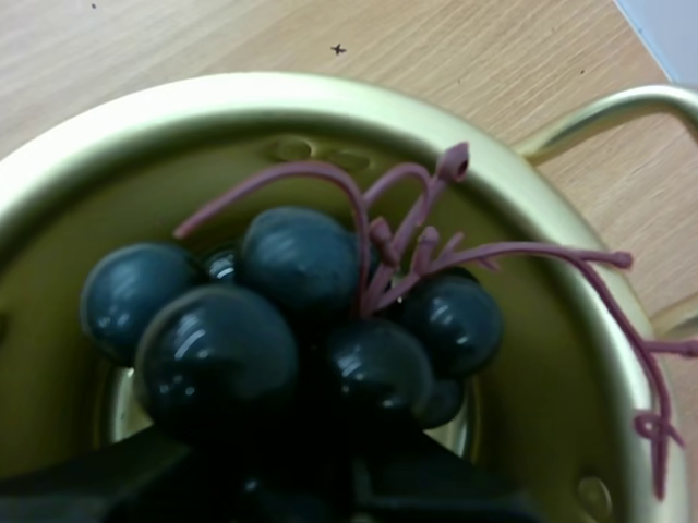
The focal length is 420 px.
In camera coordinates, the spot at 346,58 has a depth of 164 mm.
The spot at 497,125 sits 165 mm from the camera.
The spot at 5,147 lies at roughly 150 mm from the camera.
